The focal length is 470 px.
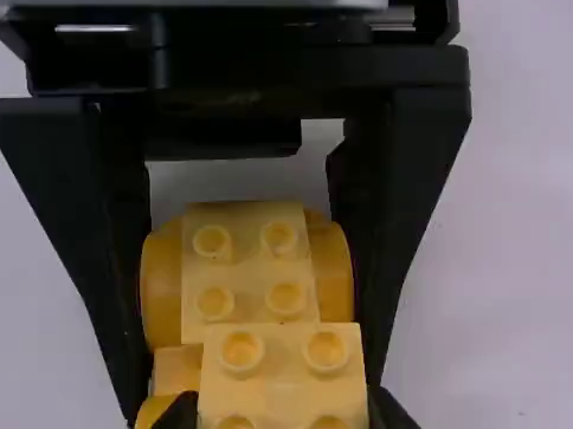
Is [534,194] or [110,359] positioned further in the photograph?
[534,194]

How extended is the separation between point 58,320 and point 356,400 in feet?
0.34

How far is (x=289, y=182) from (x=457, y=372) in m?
0.09

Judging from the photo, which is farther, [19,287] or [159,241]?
[19,287]

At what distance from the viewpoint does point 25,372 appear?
133mm

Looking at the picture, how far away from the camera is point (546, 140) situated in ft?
0.65

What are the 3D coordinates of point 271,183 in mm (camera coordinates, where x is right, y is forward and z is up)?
(-6, 178, 11)

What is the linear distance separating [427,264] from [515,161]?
65 millimetres

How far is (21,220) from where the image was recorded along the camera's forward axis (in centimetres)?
16.3

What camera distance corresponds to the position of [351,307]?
0.388 ft

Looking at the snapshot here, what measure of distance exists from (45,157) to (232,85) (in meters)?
0.04

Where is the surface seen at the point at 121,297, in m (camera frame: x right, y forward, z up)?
(-0.038, 0.104, -0.019)

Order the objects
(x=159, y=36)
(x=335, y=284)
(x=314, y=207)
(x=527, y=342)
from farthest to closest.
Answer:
(x=314, y=207) > (x=527, y=342) > (x=335, y=284) > (x=159, y=36)

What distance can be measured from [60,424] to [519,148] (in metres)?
0.19

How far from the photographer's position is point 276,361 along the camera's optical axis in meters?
0.09

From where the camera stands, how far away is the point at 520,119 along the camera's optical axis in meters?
0.20

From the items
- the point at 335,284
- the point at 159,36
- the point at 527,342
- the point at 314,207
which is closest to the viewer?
the point at 159,36

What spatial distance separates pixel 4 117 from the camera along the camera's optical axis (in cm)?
9.0

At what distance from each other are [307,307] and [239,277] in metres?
0.02

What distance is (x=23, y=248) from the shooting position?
157 millimetres

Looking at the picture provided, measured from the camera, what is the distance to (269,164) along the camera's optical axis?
0.599 feet

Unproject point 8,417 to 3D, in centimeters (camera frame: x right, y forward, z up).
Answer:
(-7.8, 12.6, -5.7)

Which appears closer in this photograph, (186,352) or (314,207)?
(186,352)
